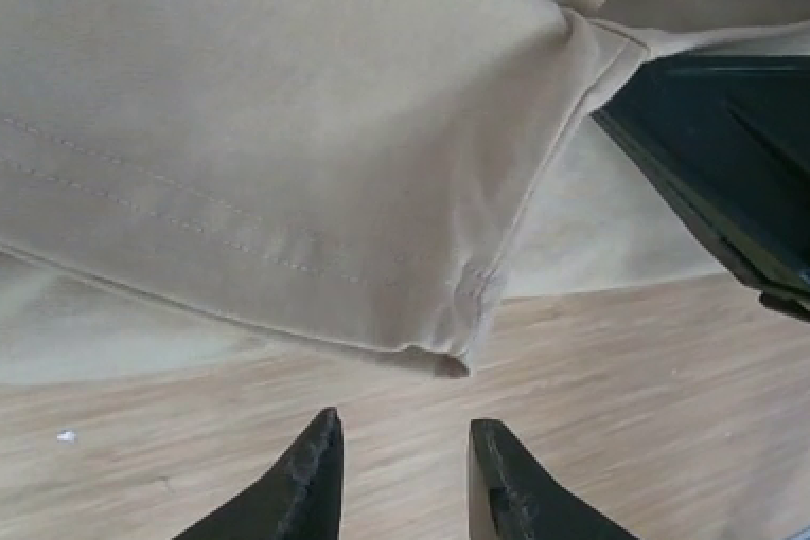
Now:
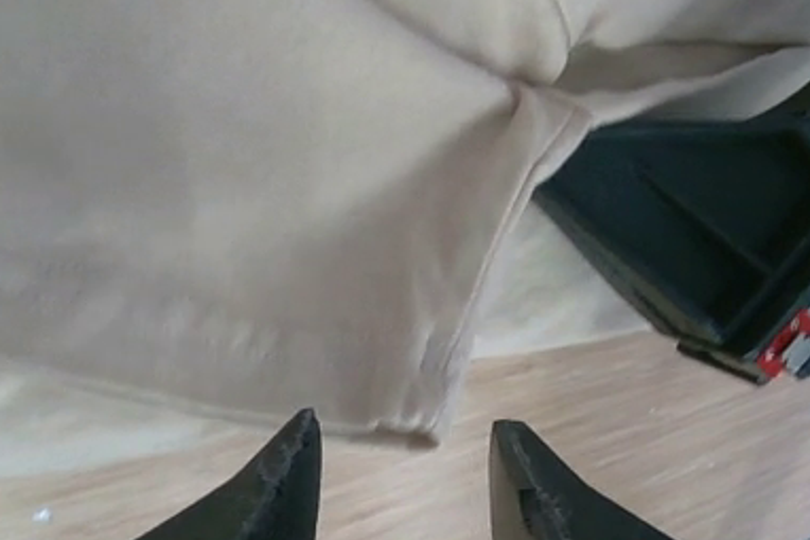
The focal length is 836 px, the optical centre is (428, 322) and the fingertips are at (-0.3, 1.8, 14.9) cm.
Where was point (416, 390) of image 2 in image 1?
[449, 316]
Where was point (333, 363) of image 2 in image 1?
[367, 282]
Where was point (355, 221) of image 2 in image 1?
[396, 136]
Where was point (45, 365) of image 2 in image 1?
[75, 259]
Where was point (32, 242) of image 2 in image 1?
[67, 126]
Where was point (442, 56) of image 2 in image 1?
out of view
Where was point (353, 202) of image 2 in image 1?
[395, 115]
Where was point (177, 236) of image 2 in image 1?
[214, 133]
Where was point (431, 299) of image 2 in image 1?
[470, 225]
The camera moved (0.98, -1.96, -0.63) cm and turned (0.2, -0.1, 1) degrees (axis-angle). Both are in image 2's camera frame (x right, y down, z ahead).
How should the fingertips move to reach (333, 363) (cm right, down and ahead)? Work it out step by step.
Same point in image 1: (367, 282)
Lens distortion: small
With the camera's turn undone = (367, 282) rotated by (-0.2, 0.1, -1) degrees = (368, 286)
Parallax in y = 286 - 363 = -77 px
Pixels from centre = 286 - 322 = -36 px
Depth = (focal length * move down - pixels from centre * move ahead) / parallax = (836 * (-1.96) - (-36) * (-0.63)) / (-77) = (-1638.56 - 22.68) / (-77) = -1661.24 / (-77) = 21.6 cm
Right of the camera = (x - centre x) * depth / focal length = (333 - 428) * 21.6 / 836 = -2.5 cm
Down from the camera = (y - centre y) * depth / focal length = (363 - 322) * 21.6 / 836 = 1.1 cm
Offset = (right, down, depth) - fingertips = (-2.5, 1.1, 21.6) - (-0.3, 1.8, 14.9) = (-2.2, -0.7, 6.7) cm
Between the fingers? no
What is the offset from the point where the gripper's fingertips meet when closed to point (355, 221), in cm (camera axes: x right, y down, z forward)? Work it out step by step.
Same point in image 1: (396, 136)
Lens distortion: small
With the camera's turn undone = (396, 136) rotated by (-0.2, 0.1, -1) degrees = (394, 140)
Parallax in y = 140 - 221 = -81 px
Pixels from centre = 140 - 322 = -182 px
Depth = (focal length * move down - pixels from centre * move ahead) / parallax = (836 * (-1.96) - (-182) * (-0.63)) / (-81) = (-1638.56 - 114.66) / (-81) = -1753.22 / (-81) = 21.6 cm
Right of the camera = (x - centre x) * depth / focal length = (355 - 428) * 21.6 / 836 = -1.9 cm
Down from the camera = (y - centre y) * depth / focal length = (221 - 322) * 21.6 / 836 = -2.6 cm
Offset = (right, down, depth) - fingertips = (-1.9, -2.6, 21.6) - (-0.3, 1.8, 14.9) = (-1.6, -4.4, 6.7) cm
Between the fingers? no
